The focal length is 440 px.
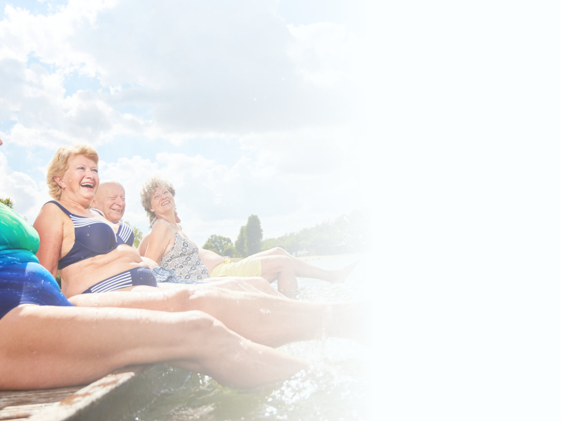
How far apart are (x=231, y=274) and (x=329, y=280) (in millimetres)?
1553

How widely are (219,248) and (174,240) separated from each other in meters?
54.3

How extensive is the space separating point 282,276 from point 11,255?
4.37 m

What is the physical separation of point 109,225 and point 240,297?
1.09 m

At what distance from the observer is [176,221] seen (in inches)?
212

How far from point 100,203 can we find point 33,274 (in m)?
2.44

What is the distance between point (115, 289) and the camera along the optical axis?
2999mm

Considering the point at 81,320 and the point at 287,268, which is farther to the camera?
the point at 287,268

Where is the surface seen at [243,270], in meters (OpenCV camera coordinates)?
(-0.50, 0.80, 5.98)

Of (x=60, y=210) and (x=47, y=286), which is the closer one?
(x=47, y=286)

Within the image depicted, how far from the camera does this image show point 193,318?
2.09 meters

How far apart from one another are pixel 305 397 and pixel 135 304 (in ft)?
3.63

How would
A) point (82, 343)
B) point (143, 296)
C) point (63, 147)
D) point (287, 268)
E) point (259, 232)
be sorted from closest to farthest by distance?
point (82, 343) < point (143, 296) < point (63, 147) < point (287, 268) < point (259, 232)

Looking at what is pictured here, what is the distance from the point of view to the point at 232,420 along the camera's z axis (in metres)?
1.88

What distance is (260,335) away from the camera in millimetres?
2661

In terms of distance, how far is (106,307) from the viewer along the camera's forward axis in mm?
2389

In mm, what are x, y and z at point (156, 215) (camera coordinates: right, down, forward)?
(-1407, 63, 5164)

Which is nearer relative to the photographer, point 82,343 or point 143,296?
point 82,343

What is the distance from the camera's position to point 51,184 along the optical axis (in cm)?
329

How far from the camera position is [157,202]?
5022mm

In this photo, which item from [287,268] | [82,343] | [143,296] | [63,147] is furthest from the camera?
[287,268]

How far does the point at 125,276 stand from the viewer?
122 inches

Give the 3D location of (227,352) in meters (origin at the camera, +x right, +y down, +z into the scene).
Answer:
(-0.25, 0.67, 2.11)
